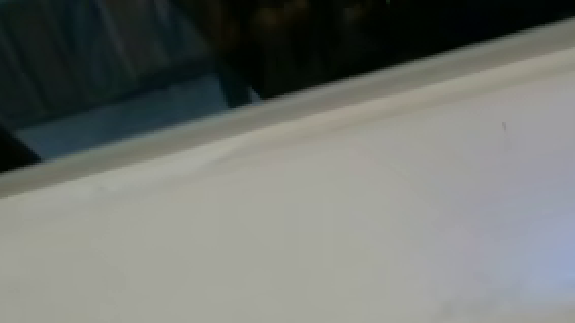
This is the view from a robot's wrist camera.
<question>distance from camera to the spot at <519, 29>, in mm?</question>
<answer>Looks like 552 millimetres.</answer>
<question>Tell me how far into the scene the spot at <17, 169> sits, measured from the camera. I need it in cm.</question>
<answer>That's 63.0 centimetres.</answer>
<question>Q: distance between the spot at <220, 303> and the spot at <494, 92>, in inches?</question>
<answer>12.4 inches or so.</answer>
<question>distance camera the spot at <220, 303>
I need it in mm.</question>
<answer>Somewhere near 626 millimetres.</answer>
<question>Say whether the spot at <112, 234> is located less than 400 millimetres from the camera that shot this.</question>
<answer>nope</answer>
